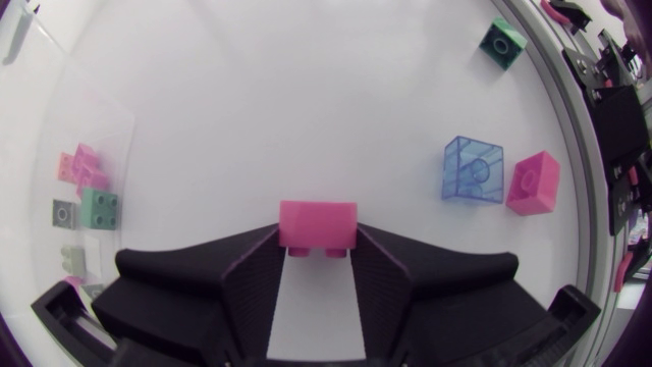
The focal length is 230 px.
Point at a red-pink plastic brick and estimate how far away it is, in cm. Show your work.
Position in the image: (318, 223)
Opposite edges: (317, 246), (318, 201)
Apparent size = √((318 − 317)² + (246 − 201)²) = 45 px
Actual size ≈ 1.8 cm
Depth = focal length × actual size ÷ apparent size = 230 × 1.8 ÷ 45 = 9.2 cm
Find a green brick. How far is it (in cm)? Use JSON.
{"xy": [499, 50], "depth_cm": 12.3}
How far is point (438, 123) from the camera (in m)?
0.127
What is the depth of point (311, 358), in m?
0.102
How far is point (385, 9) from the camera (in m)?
0.155
